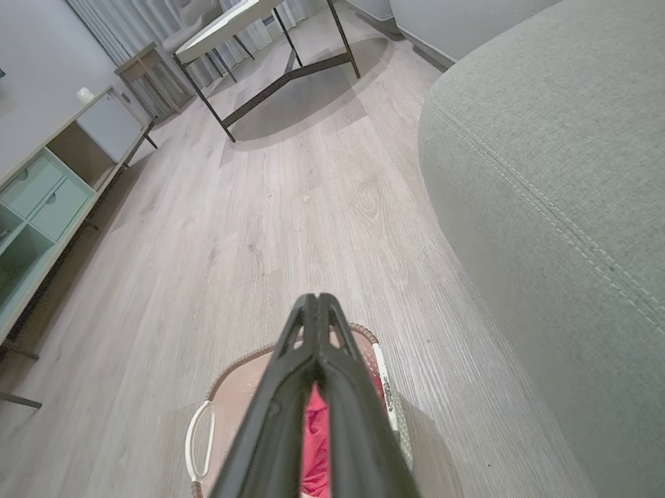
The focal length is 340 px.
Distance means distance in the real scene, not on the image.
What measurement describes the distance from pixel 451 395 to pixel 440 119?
38.6cm

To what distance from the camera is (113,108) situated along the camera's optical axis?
2.269m

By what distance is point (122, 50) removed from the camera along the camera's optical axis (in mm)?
3372

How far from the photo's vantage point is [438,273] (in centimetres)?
66.4

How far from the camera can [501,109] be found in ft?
1.094

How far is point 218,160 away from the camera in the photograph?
1744mm

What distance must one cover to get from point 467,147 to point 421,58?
1.229 meters

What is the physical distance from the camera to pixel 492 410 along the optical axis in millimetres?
477

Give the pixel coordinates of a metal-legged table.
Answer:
[260,62]

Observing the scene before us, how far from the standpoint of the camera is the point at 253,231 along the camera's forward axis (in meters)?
1.098

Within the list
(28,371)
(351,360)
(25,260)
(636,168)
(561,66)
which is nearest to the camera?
(351,360)

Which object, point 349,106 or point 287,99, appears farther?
point 287,99

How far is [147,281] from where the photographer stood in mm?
1221

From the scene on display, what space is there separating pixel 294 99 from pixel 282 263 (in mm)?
1227

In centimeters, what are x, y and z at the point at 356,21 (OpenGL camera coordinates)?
(15.7, 151.5, -226.6)

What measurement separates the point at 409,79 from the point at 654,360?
1.305 m

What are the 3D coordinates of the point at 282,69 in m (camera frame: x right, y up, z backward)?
(-0.357, 1.273, -2.393)

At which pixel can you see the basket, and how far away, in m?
[232,387], 0.539 m

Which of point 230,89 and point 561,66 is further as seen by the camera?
point 230,89
